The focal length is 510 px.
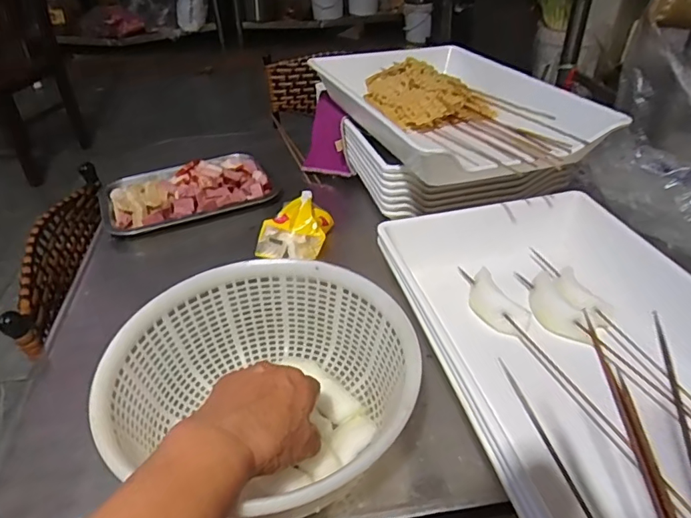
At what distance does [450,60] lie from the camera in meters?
0.843

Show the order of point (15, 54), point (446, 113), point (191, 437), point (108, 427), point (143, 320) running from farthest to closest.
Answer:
point (15, 54)
point (446, 113)
point (143, 320)
point (108, 427)
point (191, 437)

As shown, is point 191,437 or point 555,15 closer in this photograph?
point 191,437

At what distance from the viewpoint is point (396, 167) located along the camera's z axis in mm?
595

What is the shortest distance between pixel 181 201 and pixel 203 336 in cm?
31.4

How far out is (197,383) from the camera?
483mm

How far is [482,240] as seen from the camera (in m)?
0.614

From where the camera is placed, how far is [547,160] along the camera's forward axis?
1.800 ft

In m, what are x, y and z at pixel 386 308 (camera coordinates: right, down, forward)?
(0.036, 0.043, 0.444)

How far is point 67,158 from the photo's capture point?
7.148 ft

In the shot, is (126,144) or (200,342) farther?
(126,144)

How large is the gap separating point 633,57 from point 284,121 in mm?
844

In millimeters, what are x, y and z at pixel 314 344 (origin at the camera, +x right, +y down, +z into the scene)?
(-32, 85, 511)

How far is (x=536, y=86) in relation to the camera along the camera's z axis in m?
0.704

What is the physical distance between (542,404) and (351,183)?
0.468 meters

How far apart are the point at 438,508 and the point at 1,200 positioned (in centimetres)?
210.8

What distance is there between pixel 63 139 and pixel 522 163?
2302mm

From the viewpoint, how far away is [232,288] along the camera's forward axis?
490mm

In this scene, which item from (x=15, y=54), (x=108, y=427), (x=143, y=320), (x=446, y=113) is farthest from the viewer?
(x=15, y=54)

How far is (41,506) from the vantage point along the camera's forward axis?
399mm

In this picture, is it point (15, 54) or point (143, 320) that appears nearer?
point (143, 320)

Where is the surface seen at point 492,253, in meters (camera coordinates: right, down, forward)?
(0.177, -0.006, 0.613)

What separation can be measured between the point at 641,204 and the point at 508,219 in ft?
0.446
